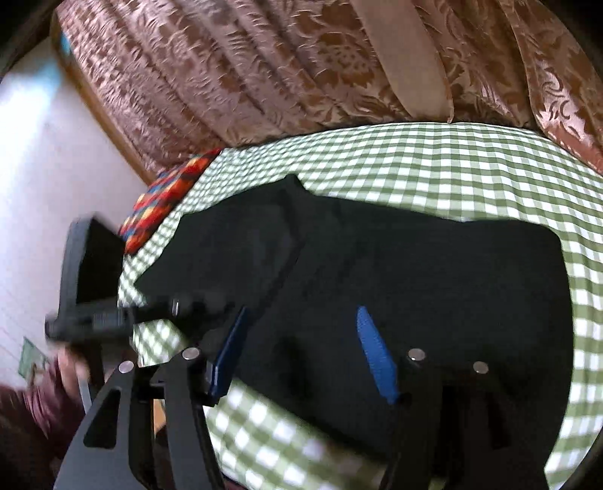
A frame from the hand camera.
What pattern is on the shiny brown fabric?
It has a floral, leafy pattern.
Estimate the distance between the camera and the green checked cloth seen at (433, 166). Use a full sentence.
As far as I can tell, the green checked cloth seen at (433, 166) is 0.246 m from the camera.
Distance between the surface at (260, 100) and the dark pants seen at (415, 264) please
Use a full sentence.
In the real scene, the surface at (260, 100) and the dark pants seen at (415, 264) are separated by 0.502 m, point to point.
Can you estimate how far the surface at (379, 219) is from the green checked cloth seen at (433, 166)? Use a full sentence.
Measured point to point, the green checked cloth seen at (433, 166) and the surface at (379, 219) are 0.124 m apart.
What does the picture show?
Black gripper jaws with blue tips reach toward a dark garment spread out on a checked bed cover, with a second gripper held by a hand on the left.
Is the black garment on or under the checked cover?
On
